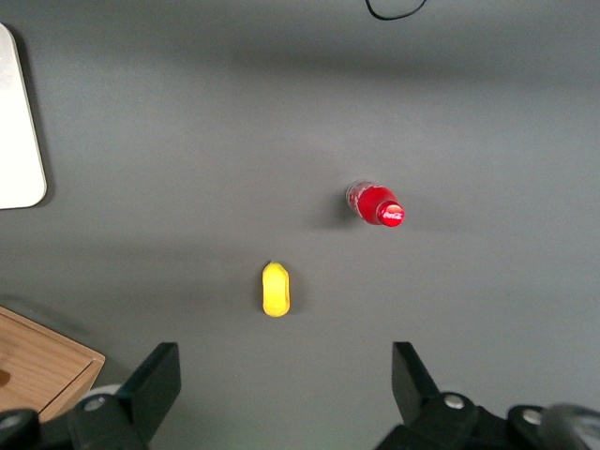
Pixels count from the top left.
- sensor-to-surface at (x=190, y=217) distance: 59.4 cm
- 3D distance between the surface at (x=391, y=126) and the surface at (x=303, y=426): 55.1 cm
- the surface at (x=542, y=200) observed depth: 62.0 cm
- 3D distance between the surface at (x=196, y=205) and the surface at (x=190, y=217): 2.1 cm
